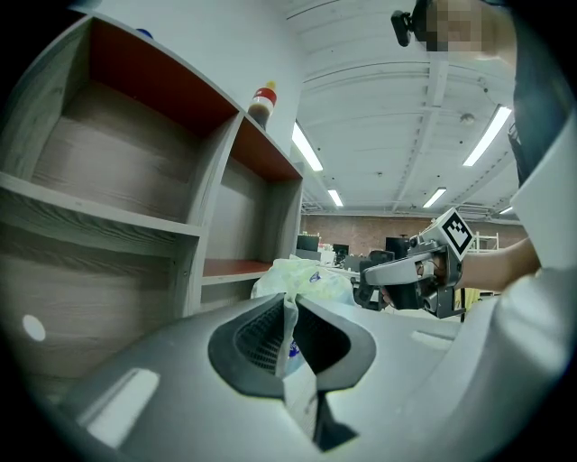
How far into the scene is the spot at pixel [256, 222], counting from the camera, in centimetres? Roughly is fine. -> About 43 cm
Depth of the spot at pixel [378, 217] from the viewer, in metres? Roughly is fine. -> About 4.38 m
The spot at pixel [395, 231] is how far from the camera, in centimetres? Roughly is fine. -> About 403 cm
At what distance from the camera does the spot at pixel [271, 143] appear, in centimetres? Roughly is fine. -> About 27 cm
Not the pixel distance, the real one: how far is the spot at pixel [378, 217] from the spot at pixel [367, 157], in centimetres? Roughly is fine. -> About 289 cm
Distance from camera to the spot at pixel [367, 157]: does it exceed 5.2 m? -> No
